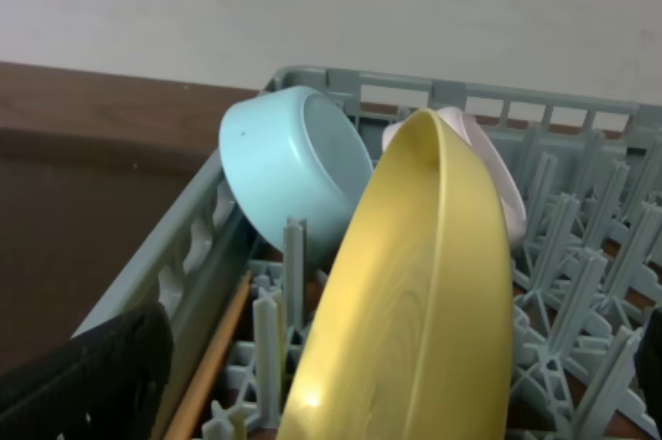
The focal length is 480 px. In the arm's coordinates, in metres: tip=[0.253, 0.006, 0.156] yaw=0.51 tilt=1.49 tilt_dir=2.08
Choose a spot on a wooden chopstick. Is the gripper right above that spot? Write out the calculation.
Wooden chopstick: pixel (212, 349)
Going straight down, the gripper lands at: (399, 348)
Gap right in the image ≈ -0.093 m
Gap up in the image ≈ 0.107 m
Image right, in the arm's axes = (cos(yaw), sin(yaw)) = (cos(0.51), sin(0.51)) = (0.873, 0.488)
Image up, in the arm's axes = (-sin(yaw), cos(yaw)) = (-0.488, 0.873)
Move = gap right * image right + gap up * image up = -0.093 * (0.873, 0.488) + 0.107 * (-0.488, 0.873) = (-0.133, 0.048) m
Target = tip + move = (0.253, 0.006) + (-0.133, 0.048) = (0.120, 0.054) m
Distance to move = sqrt((-0.133)^2 + 0.048^2) = 0.141 m
Lined up (within 0.02 m)? 0.141 >= 0.02, so no
